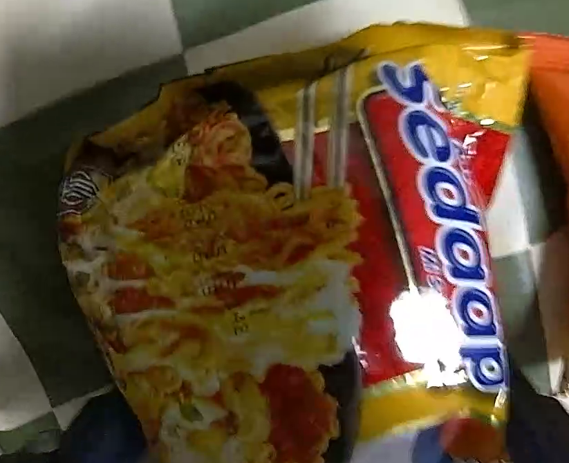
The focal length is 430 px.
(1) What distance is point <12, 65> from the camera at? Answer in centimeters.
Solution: 8 centimeters
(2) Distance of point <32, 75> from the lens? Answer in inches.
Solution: 3 inches
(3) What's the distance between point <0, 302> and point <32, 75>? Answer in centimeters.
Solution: 5 centimeters
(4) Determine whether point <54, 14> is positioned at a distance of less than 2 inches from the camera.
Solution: No
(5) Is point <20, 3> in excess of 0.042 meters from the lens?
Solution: Yes
